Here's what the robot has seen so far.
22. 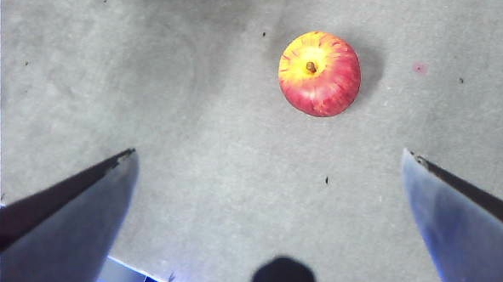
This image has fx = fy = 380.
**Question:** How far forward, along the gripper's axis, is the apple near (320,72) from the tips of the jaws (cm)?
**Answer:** 18.0 centimeters from the fingertips.

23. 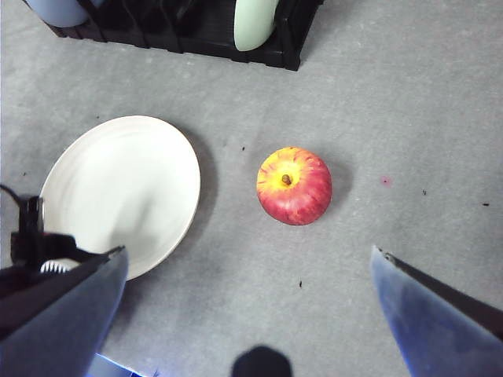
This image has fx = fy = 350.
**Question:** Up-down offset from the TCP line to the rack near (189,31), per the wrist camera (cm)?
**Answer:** Estimate: 9.4 centimeters up.

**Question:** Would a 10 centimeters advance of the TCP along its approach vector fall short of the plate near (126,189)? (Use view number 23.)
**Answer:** Yes

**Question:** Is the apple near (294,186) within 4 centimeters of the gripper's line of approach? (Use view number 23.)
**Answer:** No

